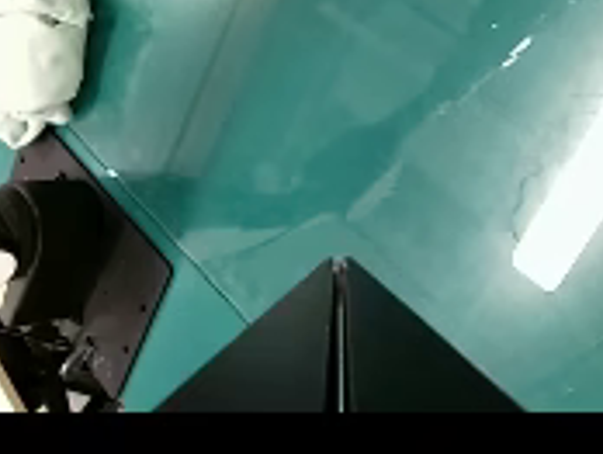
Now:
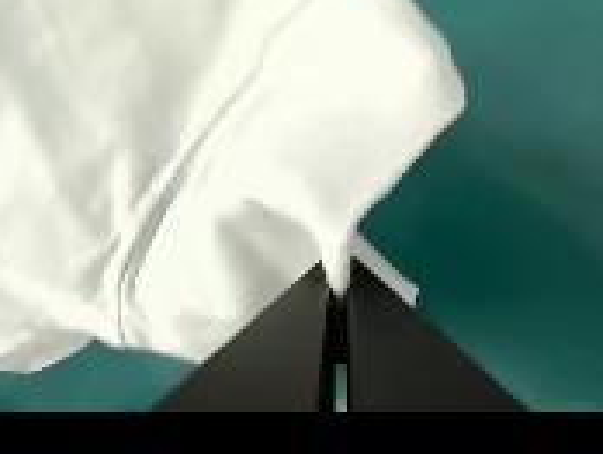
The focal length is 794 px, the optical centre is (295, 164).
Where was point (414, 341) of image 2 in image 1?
on the gripper
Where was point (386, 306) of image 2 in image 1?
on the gripper
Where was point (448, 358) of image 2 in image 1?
on the gripper
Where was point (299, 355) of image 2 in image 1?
on the gripper
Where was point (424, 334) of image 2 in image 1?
on the gripper
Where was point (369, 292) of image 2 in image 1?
on the gripper
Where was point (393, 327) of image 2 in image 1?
on the gripper
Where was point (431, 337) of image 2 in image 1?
on the gripper
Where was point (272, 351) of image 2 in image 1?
on the gripper
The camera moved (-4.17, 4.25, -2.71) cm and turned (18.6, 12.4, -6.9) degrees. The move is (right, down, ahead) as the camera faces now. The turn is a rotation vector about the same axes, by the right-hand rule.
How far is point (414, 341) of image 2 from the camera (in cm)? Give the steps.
Same point in image 1: it moves with the camera, so can't triangulate
Depth by eye ~ 12.4 cm
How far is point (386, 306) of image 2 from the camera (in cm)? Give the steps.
Same point in image 1: it moves with the camera, so can't triangulate
Depth by eye ~ 13.9 cm
